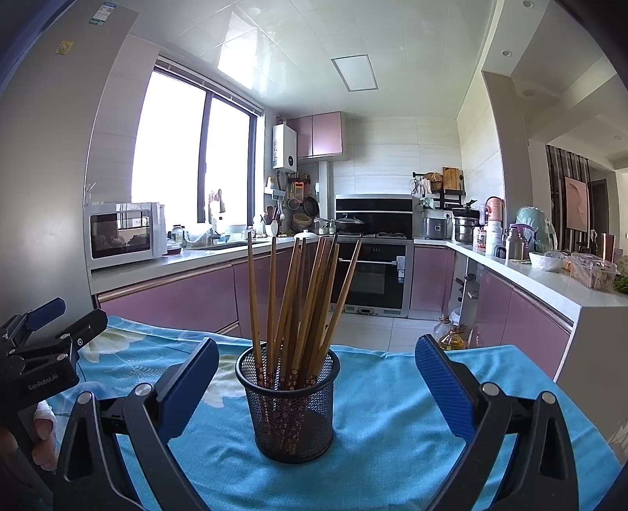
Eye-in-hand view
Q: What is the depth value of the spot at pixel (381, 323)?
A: The camera is 219.2 centimeters from the spot at pixel (381, 323).
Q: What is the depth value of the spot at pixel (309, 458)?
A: The camera is 16.7 centimeters from the spot at pixel (309, 458).
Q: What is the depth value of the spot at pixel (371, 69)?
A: The camera is 159.7 centimeters from the spot at pixel (371, 69).
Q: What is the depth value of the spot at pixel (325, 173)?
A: The camera is 288.7 centimeters from the spot at pixel (325, 173).
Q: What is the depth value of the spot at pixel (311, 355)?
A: The camera is 21.5 centimeters from the spot at pixel (311, 355).
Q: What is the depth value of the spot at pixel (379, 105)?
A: The camera is 229.0 centimeters from the spot at pixel (379, 105).
